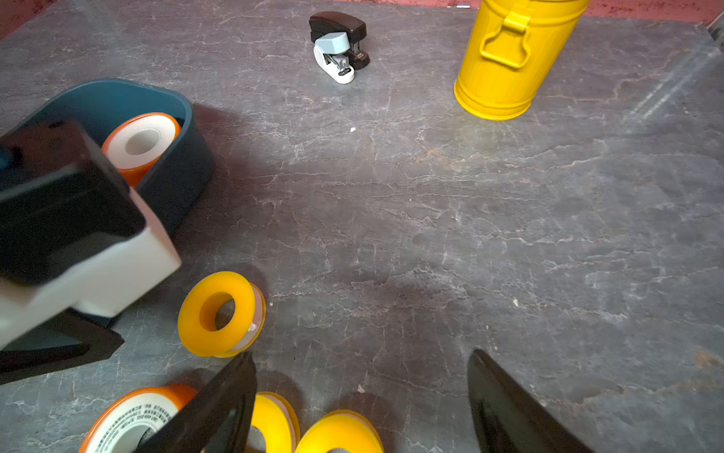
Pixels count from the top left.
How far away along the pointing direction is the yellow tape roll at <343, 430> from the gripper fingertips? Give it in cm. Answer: Around 2.4 cm.
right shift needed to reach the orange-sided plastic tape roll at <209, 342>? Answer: Nope.
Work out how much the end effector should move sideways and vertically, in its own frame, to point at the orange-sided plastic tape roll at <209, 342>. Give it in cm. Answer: Left by 10.8 cm, then down by 6.7 cm.
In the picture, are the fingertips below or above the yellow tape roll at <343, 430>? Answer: Above.
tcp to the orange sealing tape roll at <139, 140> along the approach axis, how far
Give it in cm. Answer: Around 18.8 cm.
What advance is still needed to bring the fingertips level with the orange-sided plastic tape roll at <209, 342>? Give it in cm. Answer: Around 6.5 cm.
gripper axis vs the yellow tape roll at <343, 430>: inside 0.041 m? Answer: Nope.
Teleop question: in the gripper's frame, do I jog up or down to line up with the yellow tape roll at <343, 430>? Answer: Down.
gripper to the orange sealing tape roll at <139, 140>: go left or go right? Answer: Left.
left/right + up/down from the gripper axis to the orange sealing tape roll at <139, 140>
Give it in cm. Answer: Left by 21.3 cm, then up by 4.3 cm.
